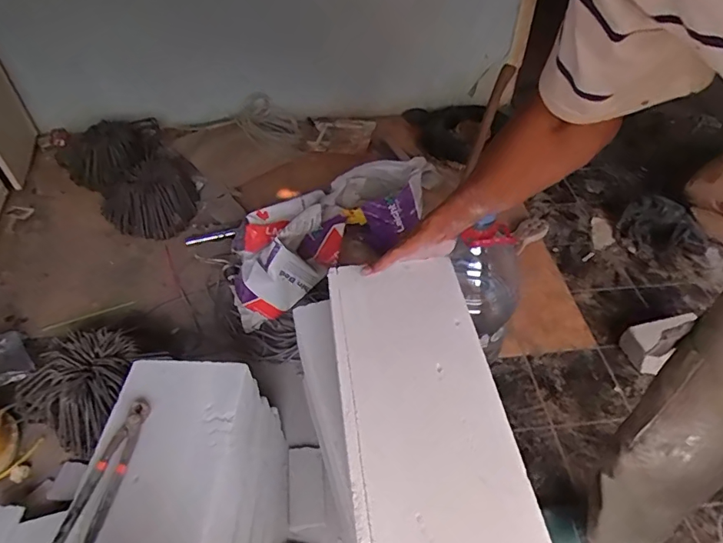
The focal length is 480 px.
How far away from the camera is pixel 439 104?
2101 mm

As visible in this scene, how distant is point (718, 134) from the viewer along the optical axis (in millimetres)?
1662

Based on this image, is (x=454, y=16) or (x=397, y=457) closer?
(x=397, y=457)

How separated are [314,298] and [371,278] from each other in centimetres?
62.4

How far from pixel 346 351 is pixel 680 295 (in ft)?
3.906

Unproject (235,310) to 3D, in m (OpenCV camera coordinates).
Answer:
(-0.346, 0.106, 1.313)

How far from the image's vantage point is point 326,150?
190.7 cm

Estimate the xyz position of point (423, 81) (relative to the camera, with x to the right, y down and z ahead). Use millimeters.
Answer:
(259, -789, 2000)

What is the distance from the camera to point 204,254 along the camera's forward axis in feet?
5.000

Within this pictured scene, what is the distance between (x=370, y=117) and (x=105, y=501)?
186.2 cm

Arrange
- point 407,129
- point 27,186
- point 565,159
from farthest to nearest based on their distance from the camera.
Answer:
point 407,129 > point 27,186 > point 565,159

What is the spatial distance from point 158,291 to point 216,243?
233 millimetres

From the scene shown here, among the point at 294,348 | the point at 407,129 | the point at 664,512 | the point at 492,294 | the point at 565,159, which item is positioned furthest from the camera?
the point at 407,129

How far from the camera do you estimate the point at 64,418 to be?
40.83 inches

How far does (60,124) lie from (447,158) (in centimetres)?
166.2

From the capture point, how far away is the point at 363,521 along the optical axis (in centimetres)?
51.0

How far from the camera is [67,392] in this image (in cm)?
102.7

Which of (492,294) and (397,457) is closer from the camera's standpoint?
(397,457)

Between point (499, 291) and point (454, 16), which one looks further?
point (454, 16)

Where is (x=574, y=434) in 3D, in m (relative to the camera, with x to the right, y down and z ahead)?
(0.492, 0.377, 1.106)

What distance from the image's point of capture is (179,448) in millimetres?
714

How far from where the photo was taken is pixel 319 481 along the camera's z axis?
40.92 inches

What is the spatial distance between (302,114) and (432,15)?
668mm
